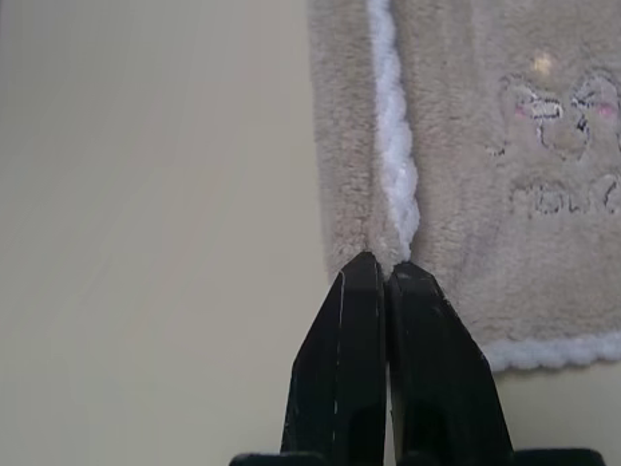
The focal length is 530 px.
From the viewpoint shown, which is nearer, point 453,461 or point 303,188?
point 453,461

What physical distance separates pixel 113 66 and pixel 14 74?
0.128 ft

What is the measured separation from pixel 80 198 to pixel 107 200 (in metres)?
0.010

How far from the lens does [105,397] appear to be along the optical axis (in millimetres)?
180

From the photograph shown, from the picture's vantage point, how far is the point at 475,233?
0.157 meters

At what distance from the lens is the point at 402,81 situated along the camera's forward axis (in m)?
0.167

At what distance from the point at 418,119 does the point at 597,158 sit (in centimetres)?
5.6

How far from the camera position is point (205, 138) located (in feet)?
0.631

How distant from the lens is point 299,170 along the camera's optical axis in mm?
188

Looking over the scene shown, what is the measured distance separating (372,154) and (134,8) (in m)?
0.115

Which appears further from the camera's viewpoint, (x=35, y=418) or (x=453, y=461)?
(x=35, y=418)

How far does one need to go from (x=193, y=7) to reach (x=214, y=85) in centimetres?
3.3

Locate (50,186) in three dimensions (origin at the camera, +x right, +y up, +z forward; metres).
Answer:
(-0.095, 0.017, 0.194)

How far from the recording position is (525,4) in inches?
6.56

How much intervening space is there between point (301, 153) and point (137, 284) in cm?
7.4

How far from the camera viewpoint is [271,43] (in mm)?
196

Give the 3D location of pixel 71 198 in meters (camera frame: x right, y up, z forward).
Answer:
(-0.087, 0.012, 0.193)

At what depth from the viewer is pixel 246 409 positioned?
6.94 inches

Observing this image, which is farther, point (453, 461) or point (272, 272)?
point (272, 272)

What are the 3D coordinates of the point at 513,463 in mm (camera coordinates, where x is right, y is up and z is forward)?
(25, -29, 64)

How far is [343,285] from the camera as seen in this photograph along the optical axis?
11.4 centimetres
